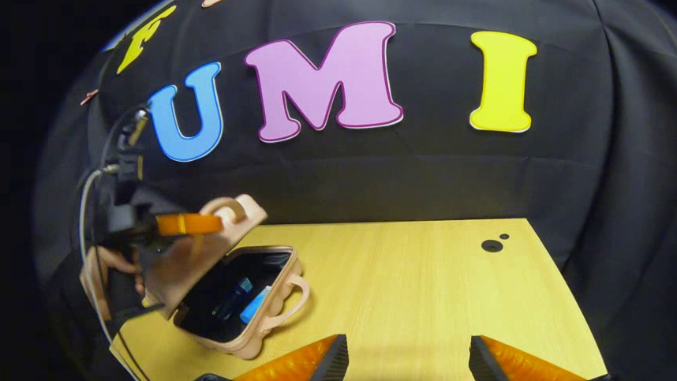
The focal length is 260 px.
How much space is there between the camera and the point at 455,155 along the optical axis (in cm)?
56.3

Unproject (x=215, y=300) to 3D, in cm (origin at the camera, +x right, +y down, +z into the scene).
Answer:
(-33.6, 28.8, 53.3)

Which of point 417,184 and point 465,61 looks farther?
point 417,184

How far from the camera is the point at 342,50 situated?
497 millimetres

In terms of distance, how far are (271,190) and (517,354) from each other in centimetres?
74.9

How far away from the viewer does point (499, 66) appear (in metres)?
0.431

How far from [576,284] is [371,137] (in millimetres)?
858

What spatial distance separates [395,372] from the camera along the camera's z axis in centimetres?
28.5

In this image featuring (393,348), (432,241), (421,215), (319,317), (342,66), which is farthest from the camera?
(421,215)

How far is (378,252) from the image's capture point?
608 mm

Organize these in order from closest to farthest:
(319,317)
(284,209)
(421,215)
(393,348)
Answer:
(393,348), (319,317), (421,215), (284,209)

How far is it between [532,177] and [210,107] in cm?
92.7

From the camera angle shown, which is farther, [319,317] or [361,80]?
[361,80]

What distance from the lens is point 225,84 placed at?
59.1 cm

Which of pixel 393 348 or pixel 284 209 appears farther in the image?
pixel 284 209

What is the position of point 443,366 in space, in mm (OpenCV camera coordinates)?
(144, 302, 270)

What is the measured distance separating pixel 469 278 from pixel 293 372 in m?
0.477

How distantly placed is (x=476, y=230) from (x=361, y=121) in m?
0.443

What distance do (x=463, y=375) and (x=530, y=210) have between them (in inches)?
22.47

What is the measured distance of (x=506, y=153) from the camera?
52.4cm

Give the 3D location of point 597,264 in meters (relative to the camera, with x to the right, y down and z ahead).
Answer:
(0.774, 0.221, 0.426)

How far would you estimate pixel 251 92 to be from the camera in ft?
1.938

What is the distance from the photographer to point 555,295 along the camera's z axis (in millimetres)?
311
